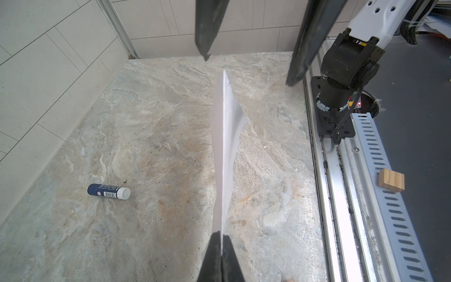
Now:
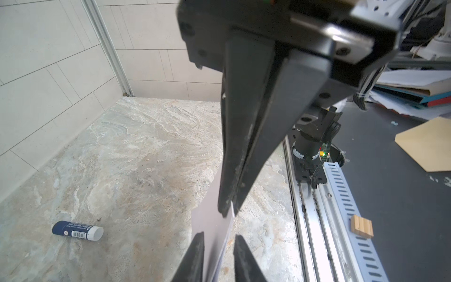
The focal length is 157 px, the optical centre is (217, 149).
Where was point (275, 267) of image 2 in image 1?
[292, 220]
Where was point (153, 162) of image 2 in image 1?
[167, 126]
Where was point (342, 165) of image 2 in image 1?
[375, 115]
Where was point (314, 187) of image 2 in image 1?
[338, 142]
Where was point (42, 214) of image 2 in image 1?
[77, 178]
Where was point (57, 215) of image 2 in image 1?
[89, 179]
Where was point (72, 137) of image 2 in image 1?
[88, 107]
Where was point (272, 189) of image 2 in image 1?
[291, 147]
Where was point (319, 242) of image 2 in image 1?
[340, 196]
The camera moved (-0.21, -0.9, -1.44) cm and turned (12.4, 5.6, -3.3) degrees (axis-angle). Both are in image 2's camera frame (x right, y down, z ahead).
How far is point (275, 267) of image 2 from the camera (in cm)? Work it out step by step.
In image 1: (292, 220)
Lens distortion: small, but non-square pixels can throw off triangulation
Estimated depth ≈ 28.9 cm
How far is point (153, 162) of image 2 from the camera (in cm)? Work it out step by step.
In image 1: (167, 126)
Lens distortion: small
Corrected for the turn = (167, 126) rotated by (-12.4, -5.6, 3.3) degrees = (151, 157)
Disparity in y = 157 − 162 = -5 px, too small to triangulate
Estimated depth ≈ 46.9 cm
